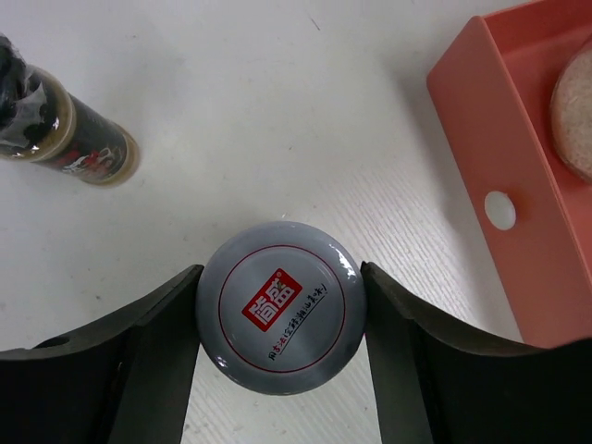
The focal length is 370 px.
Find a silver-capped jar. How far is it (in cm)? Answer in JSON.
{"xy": [281, 319], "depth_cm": 12.3}
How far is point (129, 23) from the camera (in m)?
0.23
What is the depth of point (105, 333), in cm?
8.0
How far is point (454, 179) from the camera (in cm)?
22.8
